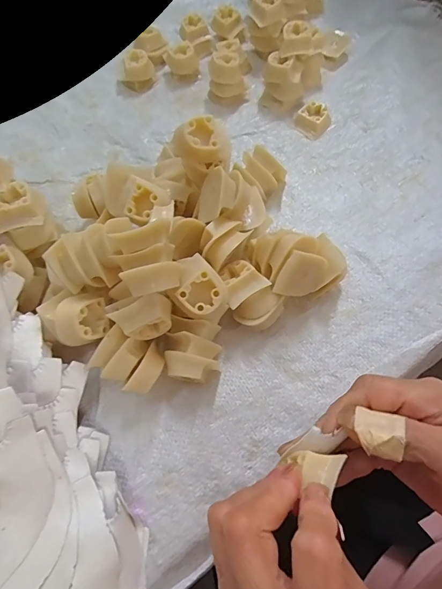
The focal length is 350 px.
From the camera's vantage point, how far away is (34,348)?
0.879ft

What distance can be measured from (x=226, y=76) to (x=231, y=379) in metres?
0.346

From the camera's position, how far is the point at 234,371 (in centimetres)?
30.1

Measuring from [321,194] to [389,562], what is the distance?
1.112 feet

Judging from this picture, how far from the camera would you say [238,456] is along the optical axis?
271 millimetres

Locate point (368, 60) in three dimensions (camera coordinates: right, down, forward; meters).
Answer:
(0.194, -0.308, 0.462)

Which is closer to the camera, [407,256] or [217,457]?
[217,457]

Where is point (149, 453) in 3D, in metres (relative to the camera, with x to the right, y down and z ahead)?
(-0.056, 0.125, 0.276)

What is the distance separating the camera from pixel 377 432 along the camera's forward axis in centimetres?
17.7

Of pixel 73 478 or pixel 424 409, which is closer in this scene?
pixel 424 409

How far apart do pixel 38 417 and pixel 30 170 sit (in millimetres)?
299

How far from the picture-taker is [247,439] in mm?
276

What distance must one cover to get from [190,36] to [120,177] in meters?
0.301

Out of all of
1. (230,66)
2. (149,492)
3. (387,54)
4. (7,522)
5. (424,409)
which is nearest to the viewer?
(424,409)

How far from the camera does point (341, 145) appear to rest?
0.404 m

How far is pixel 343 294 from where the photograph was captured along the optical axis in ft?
1.068

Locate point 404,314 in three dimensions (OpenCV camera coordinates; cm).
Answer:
(16.4, 1.7, 31.3)

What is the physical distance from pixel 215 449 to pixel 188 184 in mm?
240

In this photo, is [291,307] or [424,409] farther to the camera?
[291,307]

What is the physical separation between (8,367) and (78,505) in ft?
0.358

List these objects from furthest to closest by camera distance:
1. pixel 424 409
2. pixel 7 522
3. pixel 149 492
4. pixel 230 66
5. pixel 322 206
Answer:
pixel 230 66, pixel 322 206, pixel 149 492, pixel 7 522, pixel 424 409

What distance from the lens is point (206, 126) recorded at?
0.992 feet

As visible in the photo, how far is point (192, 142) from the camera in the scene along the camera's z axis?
29.5 cm
